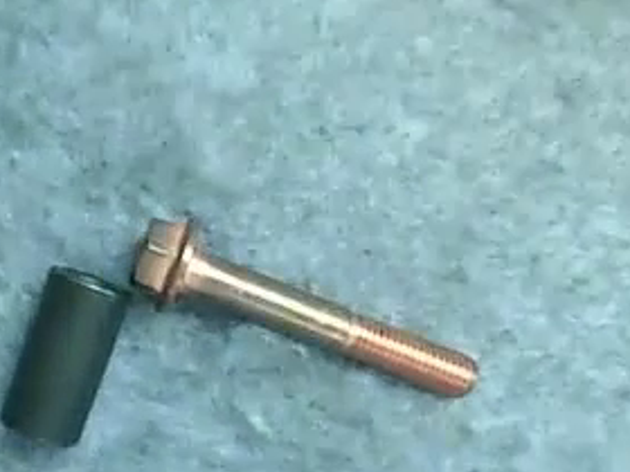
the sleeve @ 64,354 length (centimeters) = 3.7
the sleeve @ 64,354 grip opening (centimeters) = 1.8
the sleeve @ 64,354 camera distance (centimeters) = 20.6
